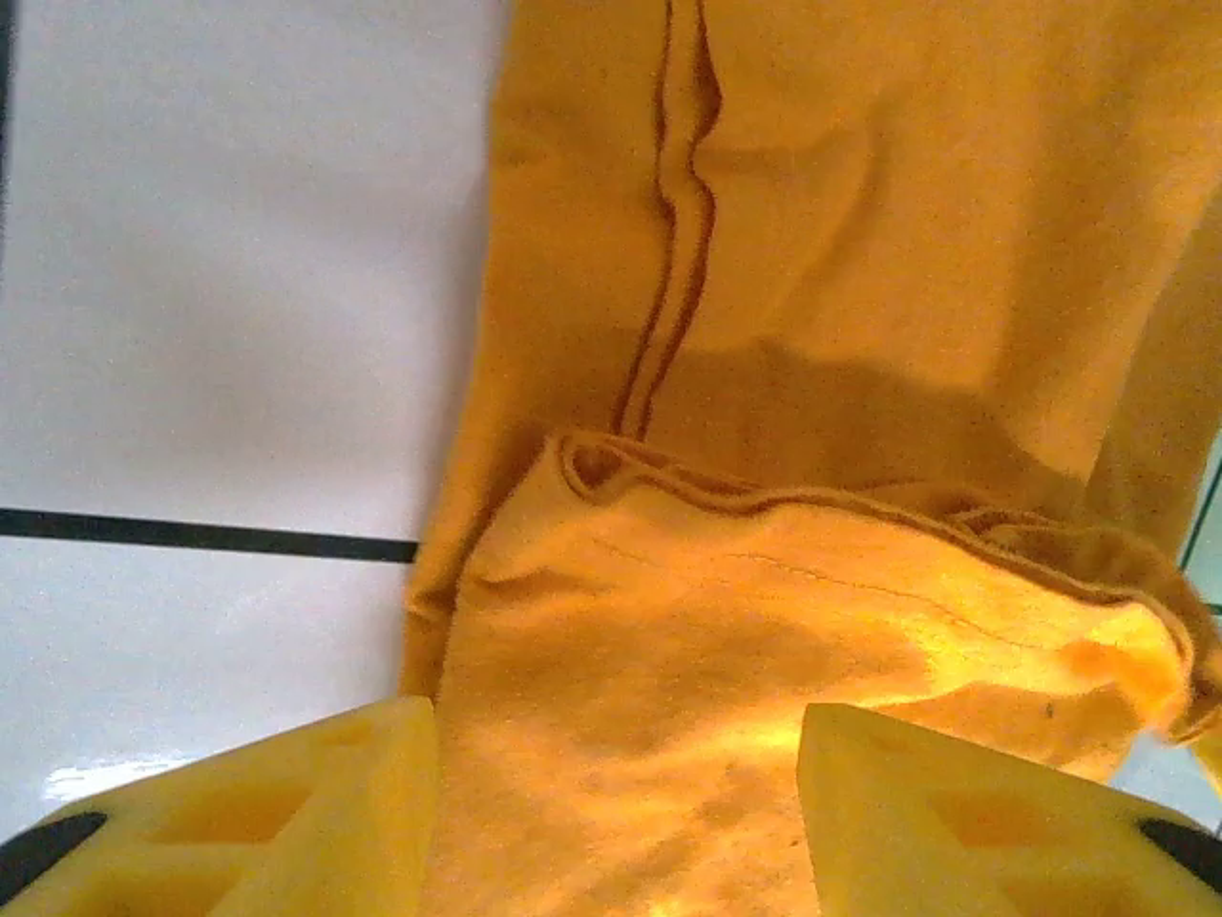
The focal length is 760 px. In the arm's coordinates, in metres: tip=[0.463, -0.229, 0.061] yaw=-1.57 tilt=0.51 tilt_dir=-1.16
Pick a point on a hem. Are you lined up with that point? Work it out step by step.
Hem: pixel (841, 516)
Going straight down, the gripper lands at: (510, 610)
Gap right in the image ≈ 0.049 m
Gap up in the image ≈ 0.016 m
Image right, in the arm's axes = (cos(yaw), sin(yaw)) = (cos(-1.57), sin(-1.57)) = (0.001, -1.000)
Image up, in the arm's axes = (-sin(yaw), cos(yaw)) = (1.000, 0.001)
Move = gap right × image right + gap up × image up = 0.049 × (0.001, -1.000) + 0.016 × (1.000, 0.001) = (0.016, -0.049) m
New position = tip + move = (0.463, -0.229) + (0.016, -0.049) = (0.479, -0.278) m
Length of the move = √(0.016² + (-0.049)²) = 0.052 m
Lined up (within 0.02 m)? 0.052 ≥ 0.02, so no
